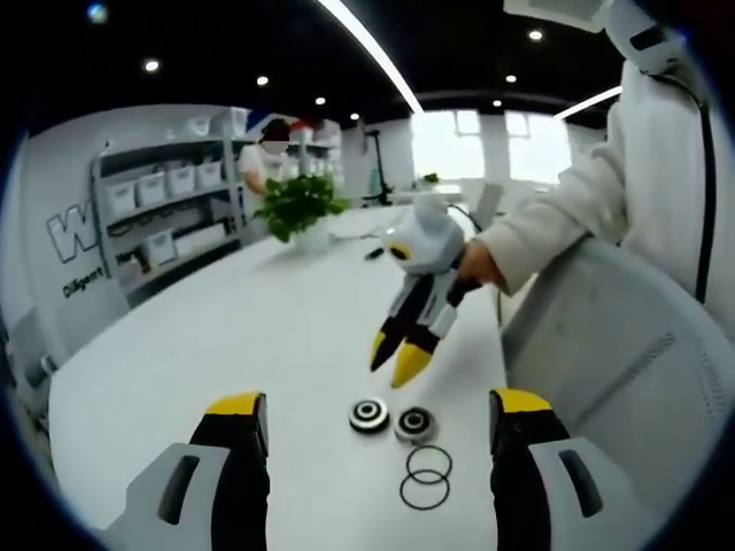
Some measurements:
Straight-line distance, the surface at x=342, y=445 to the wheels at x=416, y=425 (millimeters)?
About 80 millimeters apart.
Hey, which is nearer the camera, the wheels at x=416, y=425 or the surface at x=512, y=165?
The wheels at x=416, y=425 is closest.
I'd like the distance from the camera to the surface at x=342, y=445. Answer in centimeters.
Looks like 21.4 centimeters.
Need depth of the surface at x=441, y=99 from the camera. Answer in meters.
About 3.887 meters.
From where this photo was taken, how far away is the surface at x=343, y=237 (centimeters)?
That's 106.7 centimeters.
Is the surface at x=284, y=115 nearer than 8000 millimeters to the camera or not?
yes
